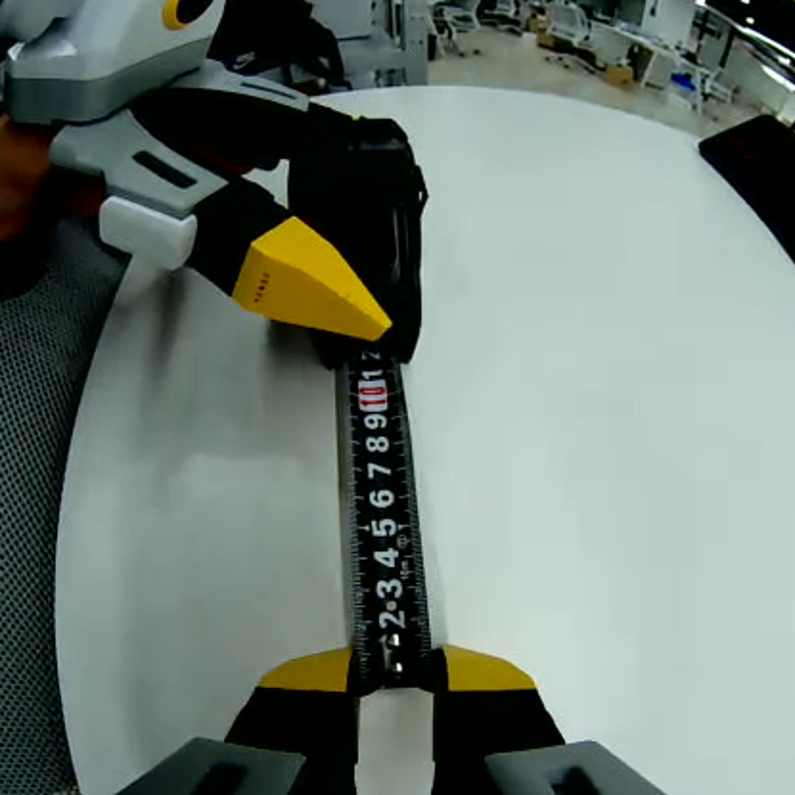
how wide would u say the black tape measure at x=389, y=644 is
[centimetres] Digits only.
2.1
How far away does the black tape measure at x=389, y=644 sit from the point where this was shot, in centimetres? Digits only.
10.5
